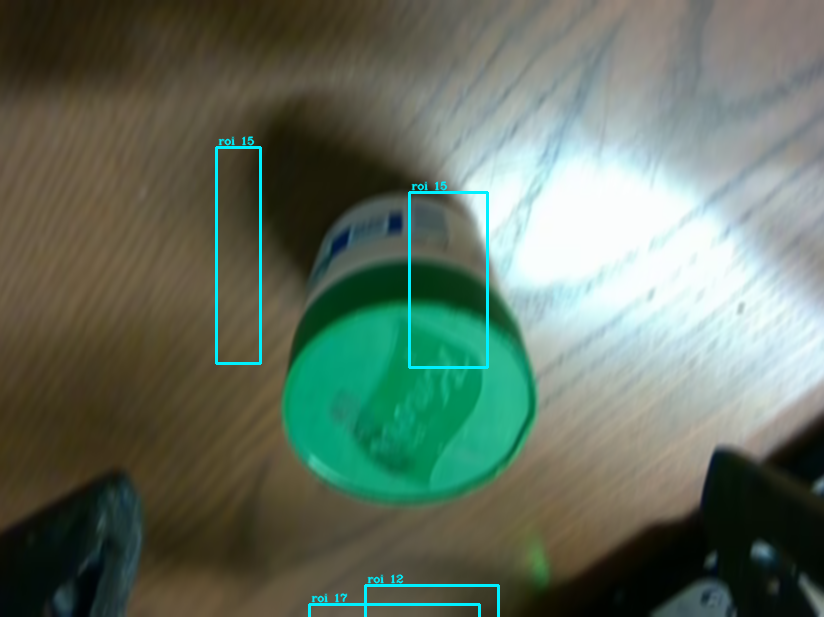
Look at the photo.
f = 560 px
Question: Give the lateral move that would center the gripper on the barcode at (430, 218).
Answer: 5 millimetres right

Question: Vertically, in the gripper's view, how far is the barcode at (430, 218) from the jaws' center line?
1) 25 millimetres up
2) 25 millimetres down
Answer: 1

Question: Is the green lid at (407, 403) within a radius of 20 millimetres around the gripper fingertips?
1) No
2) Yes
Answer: 1

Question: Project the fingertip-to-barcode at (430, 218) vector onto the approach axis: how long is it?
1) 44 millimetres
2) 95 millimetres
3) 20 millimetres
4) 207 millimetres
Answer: 2

